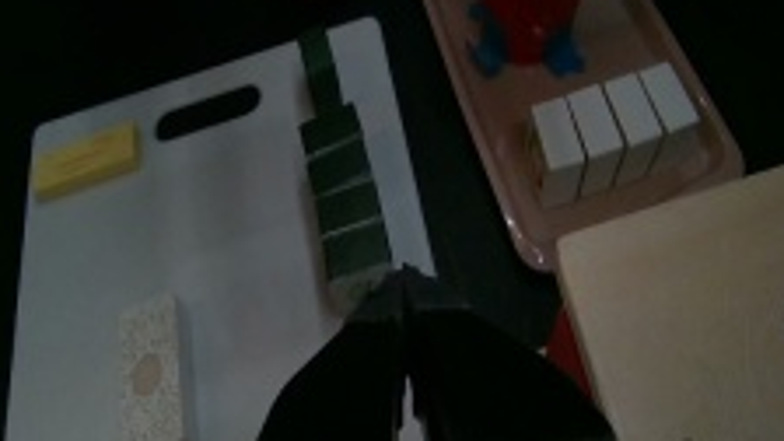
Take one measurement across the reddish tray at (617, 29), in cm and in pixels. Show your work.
Physical size ≈ 14.9 cm
Edges: (471, 125), (665, 28)
Size in pixels = sqrt((665 - 471)^2 + (125 - 28)^2) = 217 px
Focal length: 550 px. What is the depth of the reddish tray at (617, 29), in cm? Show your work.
Depth = focal length * physical size / size in pixels = 550 * 14.9 / 217 = 37.8 cm
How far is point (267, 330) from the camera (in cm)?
34.7
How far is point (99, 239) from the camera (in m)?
0.392
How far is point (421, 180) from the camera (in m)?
0.377
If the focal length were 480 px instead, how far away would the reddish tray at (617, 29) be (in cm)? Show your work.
Depth = focal length * physical size / size in pixels = 480 * 14.9 / 217 = 33.0 cm
